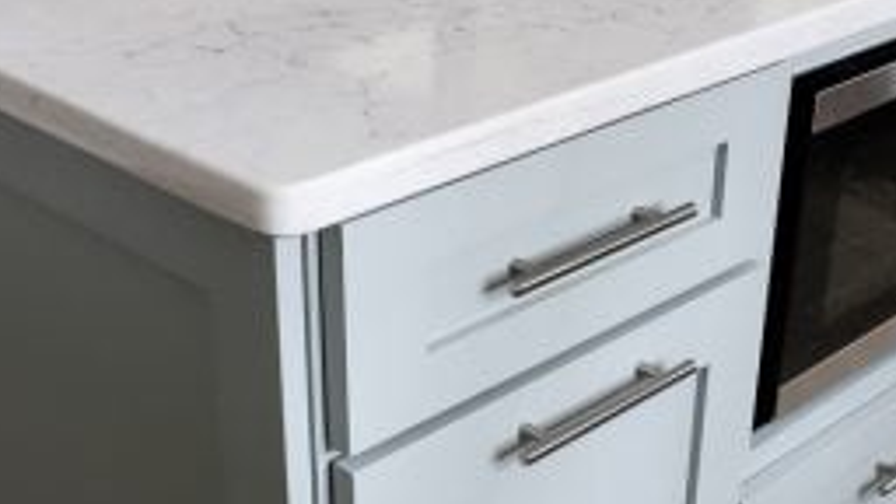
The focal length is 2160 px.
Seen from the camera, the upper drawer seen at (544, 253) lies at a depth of 193 cm.
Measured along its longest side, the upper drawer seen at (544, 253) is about 45 cm.
